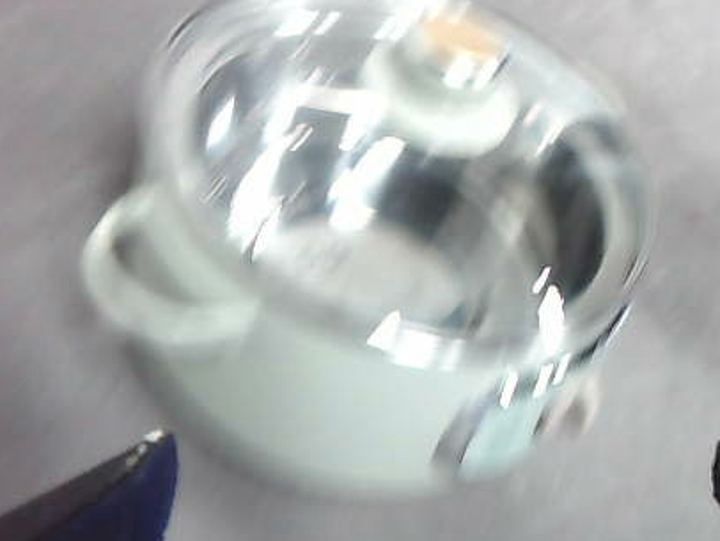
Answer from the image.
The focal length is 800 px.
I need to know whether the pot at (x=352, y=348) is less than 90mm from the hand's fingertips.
No

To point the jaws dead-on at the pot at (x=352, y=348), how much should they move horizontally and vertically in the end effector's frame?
Left 37mm / down 52mm

